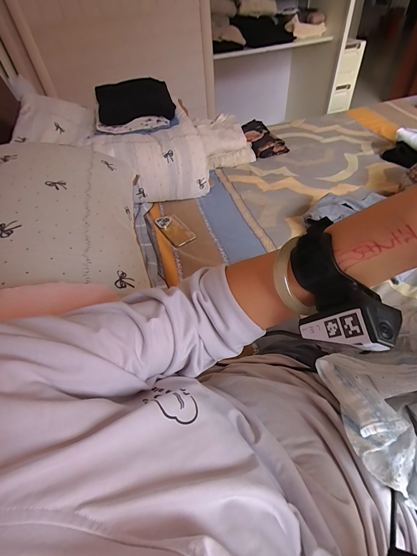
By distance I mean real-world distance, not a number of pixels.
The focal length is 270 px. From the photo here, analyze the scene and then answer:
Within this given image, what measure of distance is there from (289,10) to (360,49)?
20.08 inches

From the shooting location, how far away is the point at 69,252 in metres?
0.466

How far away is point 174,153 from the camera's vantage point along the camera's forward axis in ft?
2.979

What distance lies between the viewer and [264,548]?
197mm

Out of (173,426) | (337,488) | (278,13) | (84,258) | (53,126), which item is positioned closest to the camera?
(173,426)

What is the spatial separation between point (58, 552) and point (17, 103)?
1415mm

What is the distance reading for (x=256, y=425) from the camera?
306 millimetres

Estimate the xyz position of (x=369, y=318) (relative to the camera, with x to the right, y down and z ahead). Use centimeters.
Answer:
(10.3, 2.6, 17.5)

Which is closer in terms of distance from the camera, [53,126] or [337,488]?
[337,488]

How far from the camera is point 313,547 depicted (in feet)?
0.757

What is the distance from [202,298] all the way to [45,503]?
0.186 m

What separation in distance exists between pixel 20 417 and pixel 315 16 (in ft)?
7.806

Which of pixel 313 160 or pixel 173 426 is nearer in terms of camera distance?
pixel 173 426

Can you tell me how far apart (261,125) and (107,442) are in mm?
1384

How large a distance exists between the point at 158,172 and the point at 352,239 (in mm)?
836

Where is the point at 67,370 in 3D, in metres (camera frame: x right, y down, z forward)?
(-0.098, 0.064, 0.189)

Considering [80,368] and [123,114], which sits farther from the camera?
[123,114]

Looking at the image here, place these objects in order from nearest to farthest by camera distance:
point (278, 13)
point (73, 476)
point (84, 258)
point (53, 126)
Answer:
point (73, 476)
point (84, 258)
point (53, 126)
point (278, 13)

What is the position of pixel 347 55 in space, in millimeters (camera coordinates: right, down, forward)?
(878, -1404, 1727)

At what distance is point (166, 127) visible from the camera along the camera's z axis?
0.962m

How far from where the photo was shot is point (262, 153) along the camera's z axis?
1154mm

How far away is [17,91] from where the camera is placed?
1121mm

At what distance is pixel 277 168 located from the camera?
111.4cm
